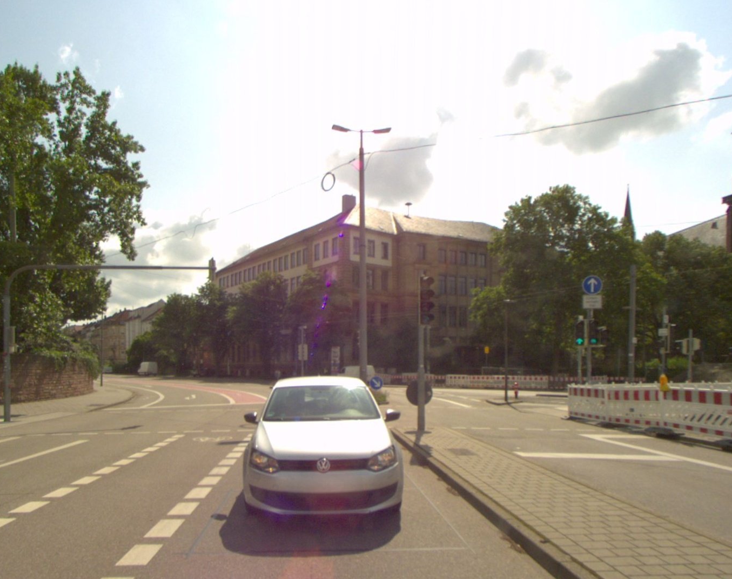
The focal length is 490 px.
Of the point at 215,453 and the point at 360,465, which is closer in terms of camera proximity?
the point at 360,465

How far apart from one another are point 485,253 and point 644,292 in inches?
1074

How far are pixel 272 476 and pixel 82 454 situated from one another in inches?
286

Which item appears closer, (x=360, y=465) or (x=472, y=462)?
(x=360, y=465)

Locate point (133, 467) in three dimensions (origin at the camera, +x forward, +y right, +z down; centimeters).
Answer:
(787, -414, 310)

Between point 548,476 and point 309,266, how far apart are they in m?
63.5

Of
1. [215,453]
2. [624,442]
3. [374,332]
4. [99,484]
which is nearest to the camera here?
[99,484]

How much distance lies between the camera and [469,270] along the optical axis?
73.6 metres

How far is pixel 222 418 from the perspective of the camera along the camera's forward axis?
16.1 metres

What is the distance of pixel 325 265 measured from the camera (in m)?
66.6

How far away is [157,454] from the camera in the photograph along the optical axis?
29.9ft

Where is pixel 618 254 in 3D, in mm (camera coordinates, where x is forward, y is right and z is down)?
(50298, 22961, -2765)

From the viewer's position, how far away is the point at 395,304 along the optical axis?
68.1m

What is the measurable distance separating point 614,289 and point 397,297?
26020mm

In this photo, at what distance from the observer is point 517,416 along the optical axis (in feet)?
58.5

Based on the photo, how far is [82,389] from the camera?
27.7m

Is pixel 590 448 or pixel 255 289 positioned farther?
pixel 255 289

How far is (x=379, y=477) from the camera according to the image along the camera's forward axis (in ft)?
15.2

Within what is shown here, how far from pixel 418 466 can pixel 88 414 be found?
1643 cm

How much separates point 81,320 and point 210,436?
3342 cm

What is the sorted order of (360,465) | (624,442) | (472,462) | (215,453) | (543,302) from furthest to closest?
(543,302), (624,442), (215,453), (472,462), (360,465)

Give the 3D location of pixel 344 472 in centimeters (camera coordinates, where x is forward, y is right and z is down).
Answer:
(434, -21, 168)

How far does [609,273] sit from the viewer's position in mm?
52509
